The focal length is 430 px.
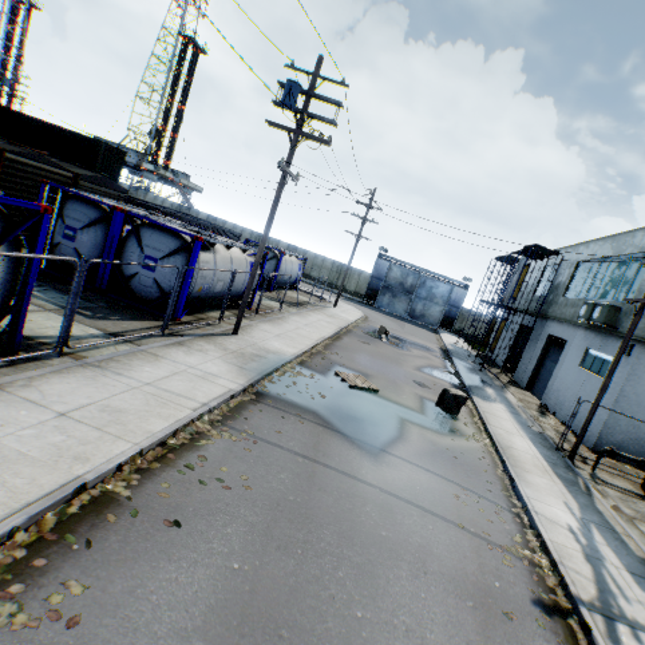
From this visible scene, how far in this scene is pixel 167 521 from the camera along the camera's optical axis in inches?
236

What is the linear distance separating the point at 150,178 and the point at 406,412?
59674 millimetres

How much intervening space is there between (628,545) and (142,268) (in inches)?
639

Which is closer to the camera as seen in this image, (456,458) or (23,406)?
(23,406)

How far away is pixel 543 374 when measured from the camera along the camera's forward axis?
82.9 ft

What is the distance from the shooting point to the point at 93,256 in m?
15.9

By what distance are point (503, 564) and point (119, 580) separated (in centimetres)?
625

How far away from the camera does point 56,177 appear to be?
19.2m

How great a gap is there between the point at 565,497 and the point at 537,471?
130 centimetres

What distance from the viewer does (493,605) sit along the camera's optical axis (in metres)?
6.20

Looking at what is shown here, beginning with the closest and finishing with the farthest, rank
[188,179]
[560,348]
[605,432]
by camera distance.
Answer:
1. [605,432]
2. [560,348]
3. [188,179]

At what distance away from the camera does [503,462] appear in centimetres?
1217

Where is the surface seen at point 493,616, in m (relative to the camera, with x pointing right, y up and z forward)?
(2.55, -4.37, 5.97)

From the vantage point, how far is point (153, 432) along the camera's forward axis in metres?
7.78

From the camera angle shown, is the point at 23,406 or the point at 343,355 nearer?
the point at 23,406

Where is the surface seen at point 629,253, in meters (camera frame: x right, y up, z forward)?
(14.60, 3.23, 19.14)

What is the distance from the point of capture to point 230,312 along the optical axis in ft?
65.1

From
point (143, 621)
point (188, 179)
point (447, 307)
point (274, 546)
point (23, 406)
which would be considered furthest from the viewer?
point (188, 179)

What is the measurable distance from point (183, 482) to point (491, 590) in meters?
5.25

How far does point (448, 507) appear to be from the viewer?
876 cm

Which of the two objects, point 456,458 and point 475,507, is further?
point 456,458

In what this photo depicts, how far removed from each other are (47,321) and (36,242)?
3.53 meters

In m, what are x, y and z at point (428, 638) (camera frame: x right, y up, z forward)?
(1.39, -4.09, 5.25)
